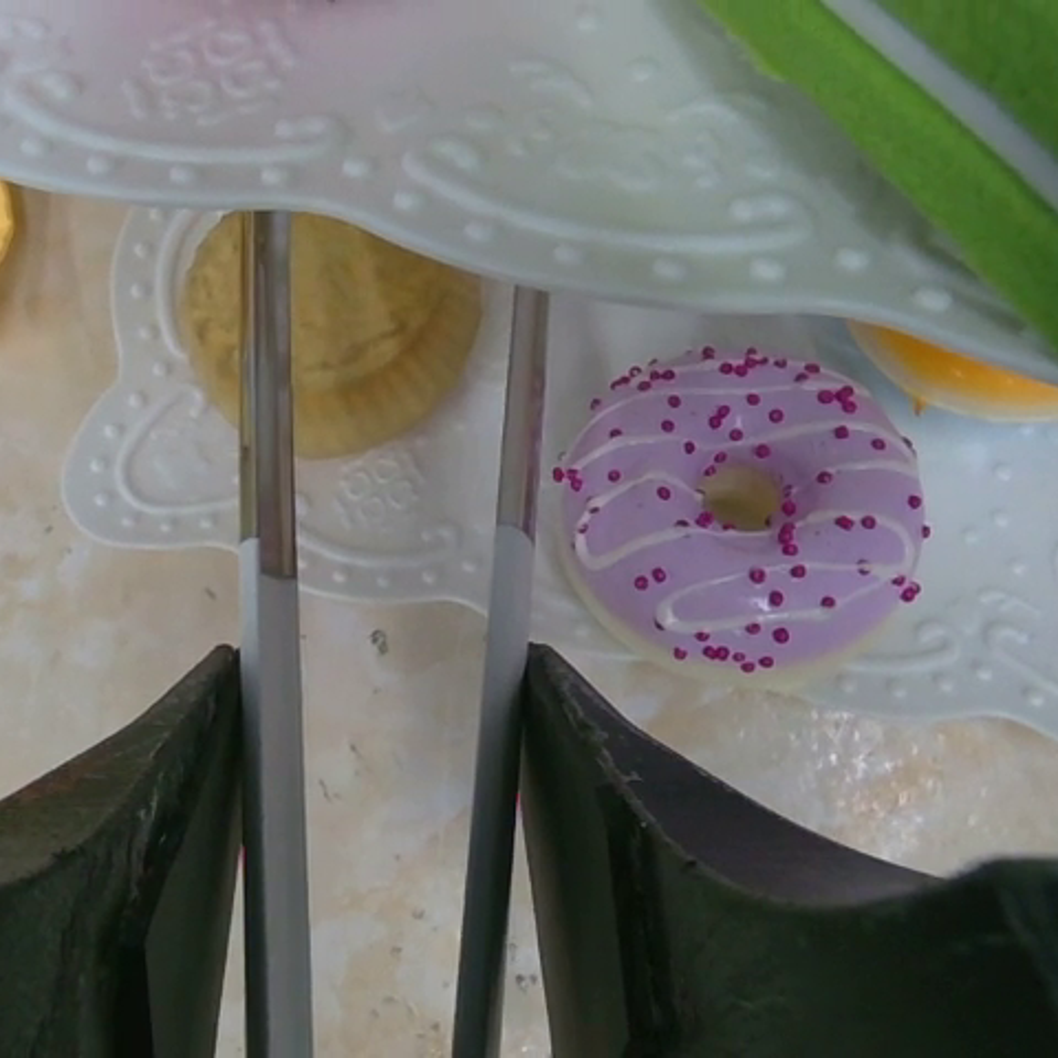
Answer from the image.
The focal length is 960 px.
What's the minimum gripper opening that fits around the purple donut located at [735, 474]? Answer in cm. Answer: 6.3 centimeters
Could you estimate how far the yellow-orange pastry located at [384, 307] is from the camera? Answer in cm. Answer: 19.3 centimeters
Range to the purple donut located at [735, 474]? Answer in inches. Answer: 7.2 inches
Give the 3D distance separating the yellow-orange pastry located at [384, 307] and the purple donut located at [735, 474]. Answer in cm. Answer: 7.7 centimeters
